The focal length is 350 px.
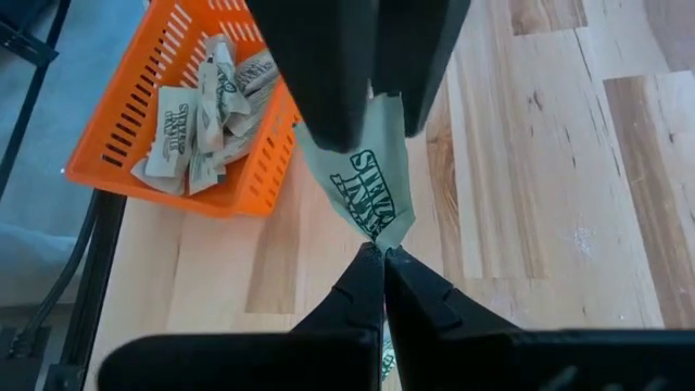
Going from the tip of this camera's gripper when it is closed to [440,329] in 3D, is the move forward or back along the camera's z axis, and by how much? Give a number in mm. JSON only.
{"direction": "back", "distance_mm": 50}

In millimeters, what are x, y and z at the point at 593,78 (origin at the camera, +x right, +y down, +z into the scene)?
(142, -70, 206)

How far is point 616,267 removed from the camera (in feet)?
0.57

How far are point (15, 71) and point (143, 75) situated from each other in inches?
65.09

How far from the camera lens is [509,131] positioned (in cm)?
20.7

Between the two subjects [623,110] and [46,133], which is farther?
[46,133]

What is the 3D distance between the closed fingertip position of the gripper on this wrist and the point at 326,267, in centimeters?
10.1

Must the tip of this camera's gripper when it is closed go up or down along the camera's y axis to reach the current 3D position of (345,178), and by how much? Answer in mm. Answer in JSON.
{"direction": "up", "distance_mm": 24}

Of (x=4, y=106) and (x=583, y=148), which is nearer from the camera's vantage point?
(x=583, y=148)

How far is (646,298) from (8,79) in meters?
1.92

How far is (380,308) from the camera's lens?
0.07 m

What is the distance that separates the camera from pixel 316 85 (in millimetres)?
73

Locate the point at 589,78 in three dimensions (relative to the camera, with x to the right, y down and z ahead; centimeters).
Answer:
(14.0, -7.0, 20.7)

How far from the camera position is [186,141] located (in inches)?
8.99

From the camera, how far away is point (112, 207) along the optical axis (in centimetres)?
24.8

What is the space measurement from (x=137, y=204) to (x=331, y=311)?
0.775 feet

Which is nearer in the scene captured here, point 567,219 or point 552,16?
point 567,219

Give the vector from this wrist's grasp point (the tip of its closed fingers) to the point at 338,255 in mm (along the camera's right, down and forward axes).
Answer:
(-19, 16, 95)

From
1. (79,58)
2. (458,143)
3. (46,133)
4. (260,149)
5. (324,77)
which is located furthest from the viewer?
(79,58)

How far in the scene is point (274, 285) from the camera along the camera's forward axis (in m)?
0.21

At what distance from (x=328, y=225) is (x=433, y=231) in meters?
0.06

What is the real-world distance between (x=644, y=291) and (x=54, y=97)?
1.68 meters

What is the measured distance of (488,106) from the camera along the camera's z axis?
0.705 ft

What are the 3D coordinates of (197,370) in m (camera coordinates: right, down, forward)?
(-0.016, 0.018, 0.036)

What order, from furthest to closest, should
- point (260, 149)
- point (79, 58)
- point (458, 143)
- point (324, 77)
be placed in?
point (79, 58), point (458, 143), point (260, 149), point (324, 77)

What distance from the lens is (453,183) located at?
0.669 feet
